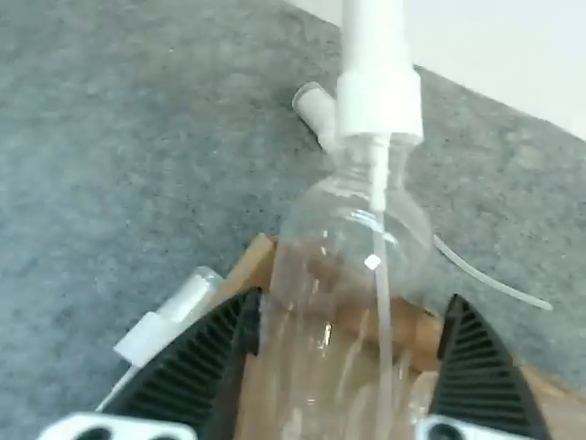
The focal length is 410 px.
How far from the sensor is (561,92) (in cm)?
20.2

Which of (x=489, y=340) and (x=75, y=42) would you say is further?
(x=75, y=42)

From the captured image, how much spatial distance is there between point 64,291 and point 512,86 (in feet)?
0.747

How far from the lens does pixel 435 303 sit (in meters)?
0.169

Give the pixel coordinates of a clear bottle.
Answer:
[352,229]

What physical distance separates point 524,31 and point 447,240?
0.104 meters

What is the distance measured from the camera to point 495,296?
0.568 feet

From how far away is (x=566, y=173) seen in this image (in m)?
0.201

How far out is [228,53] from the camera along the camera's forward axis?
22.1cm

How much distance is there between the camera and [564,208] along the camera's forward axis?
19.3 cm

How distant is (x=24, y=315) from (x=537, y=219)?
219mm

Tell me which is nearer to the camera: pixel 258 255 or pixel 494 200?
pixel 258 255

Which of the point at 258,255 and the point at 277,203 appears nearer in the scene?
the point at 258,255

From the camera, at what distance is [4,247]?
16.7 cm

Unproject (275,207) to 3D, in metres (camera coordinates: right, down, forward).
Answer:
(-0.013, -0.006, 0.185)

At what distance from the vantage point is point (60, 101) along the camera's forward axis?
19.9 centimetres

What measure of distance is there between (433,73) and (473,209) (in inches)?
3.20

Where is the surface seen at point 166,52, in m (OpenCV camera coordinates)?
(-0.072, -0.088, 0.218)
